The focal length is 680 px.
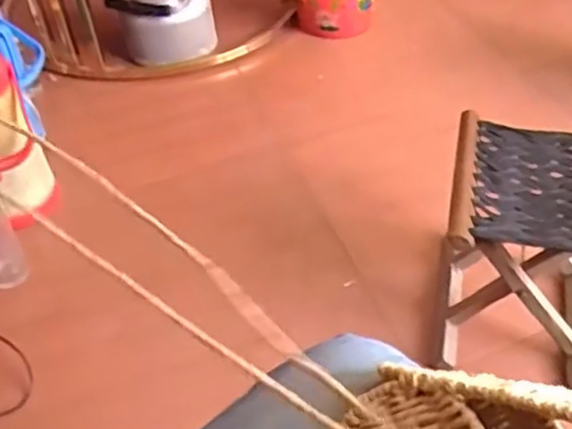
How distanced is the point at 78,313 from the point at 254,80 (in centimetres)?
67.1

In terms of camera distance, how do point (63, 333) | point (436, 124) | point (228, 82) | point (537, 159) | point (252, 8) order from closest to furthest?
point (537, 159)
point (63, 333)
point (436, 124)
point (228, 82)
point (252, 8)

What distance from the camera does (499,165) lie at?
3.008 ft

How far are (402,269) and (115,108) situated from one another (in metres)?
0.77

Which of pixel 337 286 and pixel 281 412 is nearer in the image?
pixel 281 412

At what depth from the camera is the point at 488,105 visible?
1.40 m

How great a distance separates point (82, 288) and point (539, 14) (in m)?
1.23

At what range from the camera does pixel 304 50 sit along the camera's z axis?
1.59 meters

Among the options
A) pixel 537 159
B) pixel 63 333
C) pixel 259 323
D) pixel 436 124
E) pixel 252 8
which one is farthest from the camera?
pixel 252 8

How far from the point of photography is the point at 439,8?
1684 mm

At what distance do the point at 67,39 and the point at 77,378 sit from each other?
0.92 m

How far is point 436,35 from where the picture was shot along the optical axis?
1574mm

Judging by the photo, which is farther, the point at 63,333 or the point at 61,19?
the point at 61,19

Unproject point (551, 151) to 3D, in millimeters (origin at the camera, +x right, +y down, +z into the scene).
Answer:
(376, -89, 930)

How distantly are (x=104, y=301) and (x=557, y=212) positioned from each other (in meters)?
0.68

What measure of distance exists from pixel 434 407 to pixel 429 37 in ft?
4.33

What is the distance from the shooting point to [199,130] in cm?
144.3

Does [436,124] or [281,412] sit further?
[436,124]

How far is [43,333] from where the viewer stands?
1086mm

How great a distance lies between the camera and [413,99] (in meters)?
1.43

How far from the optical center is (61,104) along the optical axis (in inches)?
60.30

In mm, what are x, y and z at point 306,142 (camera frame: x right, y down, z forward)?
(44, -147, 1385)

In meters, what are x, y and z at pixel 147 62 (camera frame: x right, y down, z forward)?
(-0.324, -0.361, 1.635)
